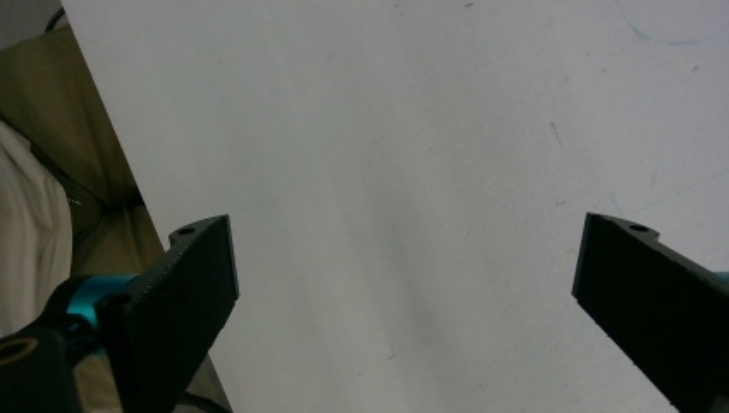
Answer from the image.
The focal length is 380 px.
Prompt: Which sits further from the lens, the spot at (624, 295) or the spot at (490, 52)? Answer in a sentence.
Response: From the camera's viewpoint, the farther of the spot at (490, 52) and the spot at (624, 295) is the spot at (490, 52).

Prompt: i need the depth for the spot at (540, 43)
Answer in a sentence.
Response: The depth of the spot at (540, 43) is 8.5 inches.

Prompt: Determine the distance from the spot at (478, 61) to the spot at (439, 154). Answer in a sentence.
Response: Going straight from the spot at (478, 61) to the spot at (439, 154) covers 2.3 inches.

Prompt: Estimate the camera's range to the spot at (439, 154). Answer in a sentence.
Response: The estimated depth of the spot at (439, 154) from the camera is 8.5 inches.

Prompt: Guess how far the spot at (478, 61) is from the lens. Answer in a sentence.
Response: The spot at (478, 61) is at a depth of 8.5 inches.

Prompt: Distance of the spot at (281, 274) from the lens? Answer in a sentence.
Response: The range from the camera to the spot at (281, 274) is 8.6 inches.

